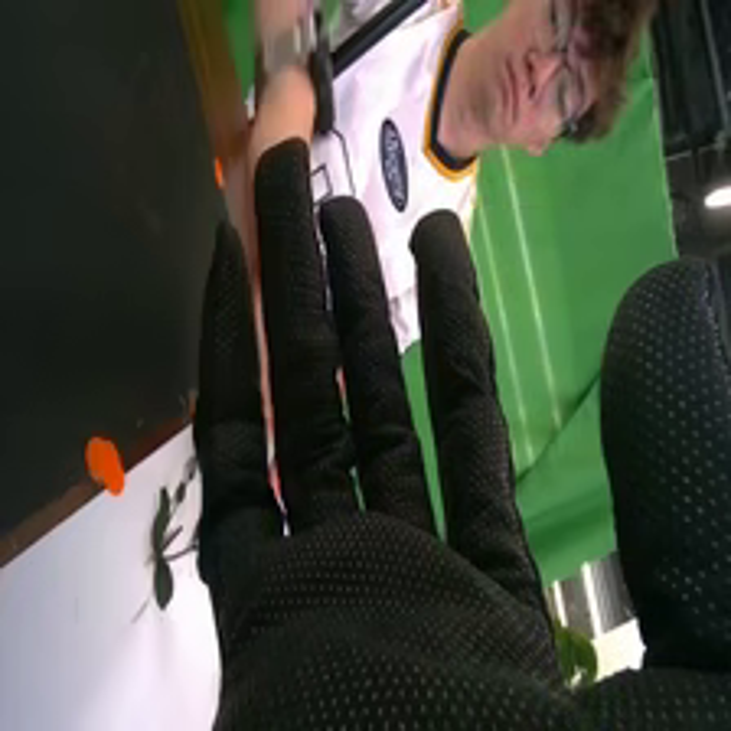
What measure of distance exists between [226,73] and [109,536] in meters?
0.361

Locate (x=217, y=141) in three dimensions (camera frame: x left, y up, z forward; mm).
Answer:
(158, 129, 382)

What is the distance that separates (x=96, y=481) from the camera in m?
0.181

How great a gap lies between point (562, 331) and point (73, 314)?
1.421m

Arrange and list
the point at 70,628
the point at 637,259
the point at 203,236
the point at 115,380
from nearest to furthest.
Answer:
the point at 70,628, the point at 115,380, the point at 203,236, the point at 637,259

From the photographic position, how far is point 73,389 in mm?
180

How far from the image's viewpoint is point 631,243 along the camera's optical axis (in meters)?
1.267

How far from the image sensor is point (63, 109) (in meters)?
0.207

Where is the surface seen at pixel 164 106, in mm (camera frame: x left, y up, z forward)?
(170, 120, 304)

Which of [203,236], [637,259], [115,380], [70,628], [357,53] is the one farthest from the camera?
[637,259]

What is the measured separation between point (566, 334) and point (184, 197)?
1338 mm

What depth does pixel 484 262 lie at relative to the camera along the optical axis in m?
1.328

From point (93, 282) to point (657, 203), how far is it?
1549mm

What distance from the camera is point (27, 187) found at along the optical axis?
17.9 centimetres

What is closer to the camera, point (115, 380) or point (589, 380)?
point (115, 380)

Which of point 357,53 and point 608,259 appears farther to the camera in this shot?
point 608,259

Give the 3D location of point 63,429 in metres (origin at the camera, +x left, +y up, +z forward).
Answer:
(0.144, -0.018, 0.172)

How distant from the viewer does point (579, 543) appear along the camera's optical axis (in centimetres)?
131.0

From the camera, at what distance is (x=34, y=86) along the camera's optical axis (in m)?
0.193

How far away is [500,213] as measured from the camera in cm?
130.5

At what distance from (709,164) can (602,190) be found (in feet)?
4.448

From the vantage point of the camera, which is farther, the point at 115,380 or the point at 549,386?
the point at 549,386
